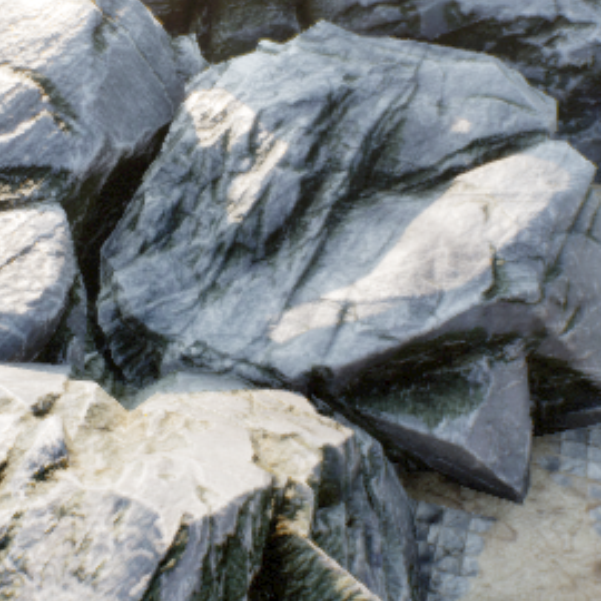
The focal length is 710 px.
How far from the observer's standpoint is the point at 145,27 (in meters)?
11.1

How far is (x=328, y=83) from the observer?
1033 cm

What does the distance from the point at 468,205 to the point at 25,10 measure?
7124 mm

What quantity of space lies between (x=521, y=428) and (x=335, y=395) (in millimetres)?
1858

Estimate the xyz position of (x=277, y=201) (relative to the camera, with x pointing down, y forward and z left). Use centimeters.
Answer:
(-129, 909, 34)

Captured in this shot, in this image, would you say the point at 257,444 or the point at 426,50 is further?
the point at 426,50

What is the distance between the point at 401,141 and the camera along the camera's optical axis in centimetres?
992

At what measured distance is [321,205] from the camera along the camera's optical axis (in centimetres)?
911

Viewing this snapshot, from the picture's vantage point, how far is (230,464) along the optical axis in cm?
476

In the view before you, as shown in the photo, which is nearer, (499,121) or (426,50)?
(499,121)

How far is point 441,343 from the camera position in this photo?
25.4 ft

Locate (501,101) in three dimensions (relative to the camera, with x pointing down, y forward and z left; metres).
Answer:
(-2.75, 10.09, -2.65)

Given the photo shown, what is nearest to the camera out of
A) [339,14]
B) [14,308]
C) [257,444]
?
[257,444]

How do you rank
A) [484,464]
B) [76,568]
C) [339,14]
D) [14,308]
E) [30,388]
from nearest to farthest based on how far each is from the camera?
[76,568]
[30,388]
[14,308]
[484,464]
[339,14]

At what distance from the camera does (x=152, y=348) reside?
8.73m

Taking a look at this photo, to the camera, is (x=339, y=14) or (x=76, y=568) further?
(x=339, y=14)

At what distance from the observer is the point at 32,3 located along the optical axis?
1019 cm

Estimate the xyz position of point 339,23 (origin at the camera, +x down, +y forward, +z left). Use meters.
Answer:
(-5.32, 13.44, -0.70)

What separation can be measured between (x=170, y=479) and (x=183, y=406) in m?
2.16

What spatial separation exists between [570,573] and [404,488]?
5.41 ft

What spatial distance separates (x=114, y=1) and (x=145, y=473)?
906 cm

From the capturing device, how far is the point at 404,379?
7.87 metres

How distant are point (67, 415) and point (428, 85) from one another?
24.9 feet
